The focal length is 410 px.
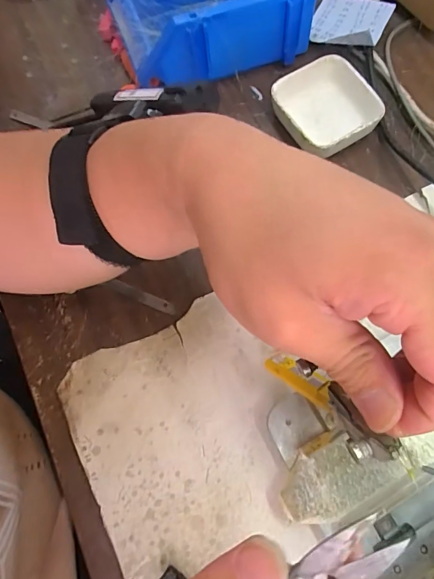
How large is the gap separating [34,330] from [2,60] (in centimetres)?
27.9

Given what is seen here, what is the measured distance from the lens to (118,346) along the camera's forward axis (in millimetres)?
331

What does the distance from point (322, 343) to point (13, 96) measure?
0.400m

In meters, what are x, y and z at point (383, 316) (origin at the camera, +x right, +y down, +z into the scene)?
(0.055, 0.009, 0.129)

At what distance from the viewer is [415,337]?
12.5cm

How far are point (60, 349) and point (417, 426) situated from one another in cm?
27.1

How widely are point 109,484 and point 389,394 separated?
231 mm

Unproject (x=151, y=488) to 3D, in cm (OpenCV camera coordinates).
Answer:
(-4.4, 13.8, 30.4)

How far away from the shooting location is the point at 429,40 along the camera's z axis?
39.3 cm

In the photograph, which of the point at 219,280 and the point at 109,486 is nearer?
the point at 219,280

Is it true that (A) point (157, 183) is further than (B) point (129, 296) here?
No

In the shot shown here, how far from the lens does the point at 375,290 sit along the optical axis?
12.5cm

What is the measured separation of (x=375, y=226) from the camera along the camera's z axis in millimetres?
125

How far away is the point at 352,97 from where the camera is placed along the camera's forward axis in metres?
0.359

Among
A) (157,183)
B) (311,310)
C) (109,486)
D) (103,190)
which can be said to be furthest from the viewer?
(109,486)

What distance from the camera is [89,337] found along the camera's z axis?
0.335 m

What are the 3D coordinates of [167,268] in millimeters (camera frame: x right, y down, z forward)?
(-39, -19, 354)

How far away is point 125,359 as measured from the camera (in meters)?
0.328

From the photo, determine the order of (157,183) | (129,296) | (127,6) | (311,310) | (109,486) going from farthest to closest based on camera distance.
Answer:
(127,6), (129,296), (109,486), (157,183), (311,310)

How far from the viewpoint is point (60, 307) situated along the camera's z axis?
347 mm

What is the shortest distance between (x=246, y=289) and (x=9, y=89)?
38.4 centimetres

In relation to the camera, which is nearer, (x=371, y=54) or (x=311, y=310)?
(x=311, y=310)

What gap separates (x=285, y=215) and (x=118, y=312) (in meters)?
0.229
